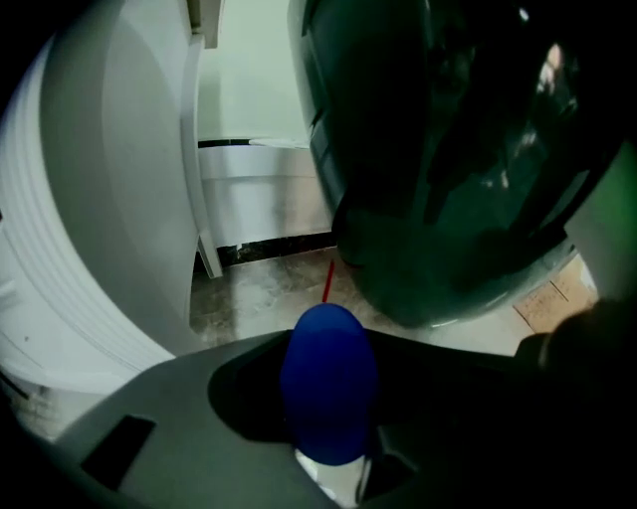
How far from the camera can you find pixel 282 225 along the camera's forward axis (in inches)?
22.79

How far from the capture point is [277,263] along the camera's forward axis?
615 mm

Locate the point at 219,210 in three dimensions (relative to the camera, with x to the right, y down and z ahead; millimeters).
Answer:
(-328, -149, 437)

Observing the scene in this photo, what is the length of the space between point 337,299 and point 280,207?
39.4 cm

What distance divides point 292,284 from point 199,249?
34.1 cm

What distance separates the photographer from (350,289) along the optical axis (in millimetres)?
549

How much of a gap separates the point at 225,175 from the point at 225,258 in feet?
1.022

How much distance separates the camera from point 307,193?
21.82 inches

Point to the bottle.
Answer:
[325, 383]

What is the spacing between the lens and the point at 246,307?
430 millimetres

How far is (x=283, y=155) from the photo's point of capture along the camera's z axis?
43.1cm

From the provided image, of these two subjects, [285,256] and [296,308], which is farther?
[285,256]

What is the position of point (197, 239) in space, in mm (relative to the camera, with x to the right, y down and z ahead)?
(-345, -46, 362)

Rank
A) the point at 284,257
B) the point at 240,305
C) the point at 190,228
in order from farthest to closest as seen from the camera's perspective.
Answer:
1. the point at 284,257
2. the point at 240,305
3. the point at 190,228

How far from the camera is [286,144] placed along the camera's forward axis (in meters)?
0.458

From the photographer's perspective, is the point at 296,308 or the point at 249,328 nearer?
the point at 249,328

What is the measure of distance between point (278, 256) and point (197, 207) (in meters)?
0.372

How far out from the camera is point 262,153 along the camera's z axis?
0.399m
